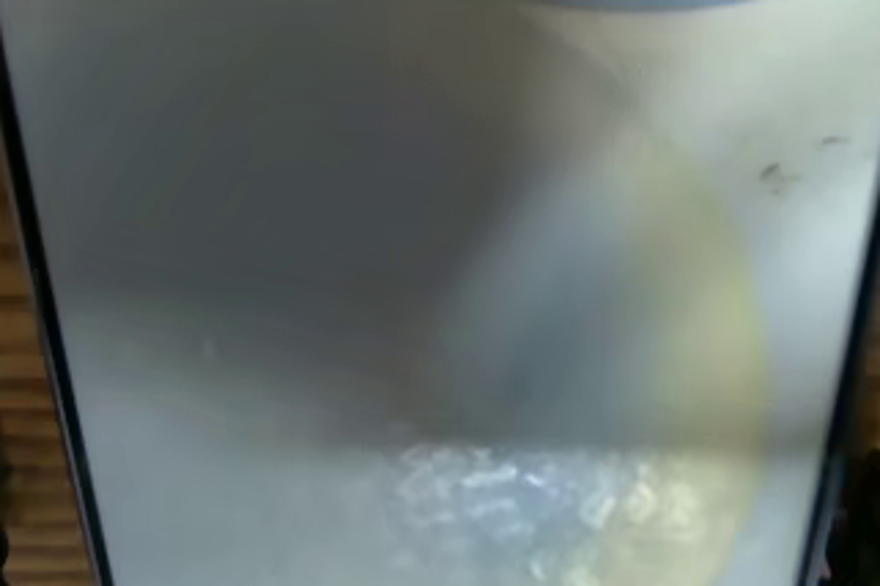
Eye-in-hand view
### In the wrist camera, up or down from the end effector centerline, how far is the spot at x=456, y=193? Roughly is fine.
4 cm up

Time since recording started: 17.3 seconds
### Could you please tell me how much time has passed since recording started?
17.3 seconds

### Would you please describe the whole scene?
A blurry, greyish, glossy-looking surface with dark edges on its left and right fills most of the view. It shows a darker patch, a curved yellowish band and a bright, crinkled-looking area near the bottom. Brown, striped material that looks like wood is visible beyond the left edge.

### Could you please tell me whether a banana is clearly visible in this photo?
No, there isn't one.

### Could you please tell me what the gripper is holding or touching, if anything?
No gripper can be clearly made out, so I can't tell whether it is holding or touching anything.

